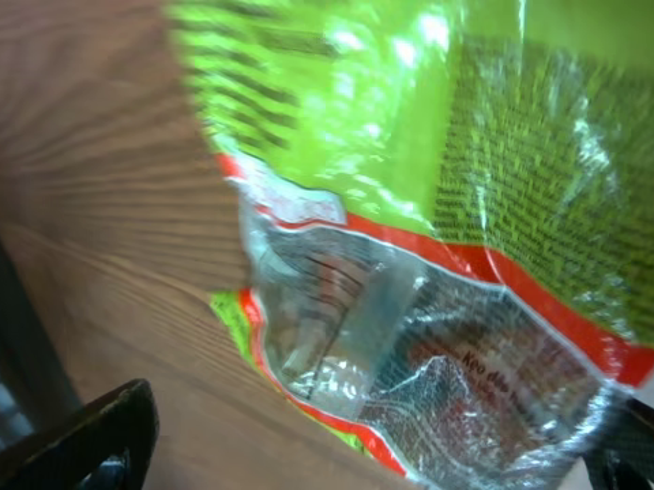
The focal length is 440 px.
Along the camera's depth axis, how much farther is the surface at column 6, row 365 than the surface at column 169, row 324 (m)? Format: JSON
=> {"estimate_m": 0.157}
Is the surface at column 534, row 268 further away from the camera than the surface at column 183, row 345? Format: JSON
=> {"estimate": false}
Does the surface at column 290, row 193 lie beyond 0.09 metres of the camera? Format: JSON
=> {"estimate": true}
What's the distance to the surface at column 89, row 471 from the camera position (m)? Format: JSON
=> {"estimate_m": 0.077}
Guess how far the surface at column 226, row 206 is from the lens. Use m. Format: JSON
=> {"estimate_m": 0.186}
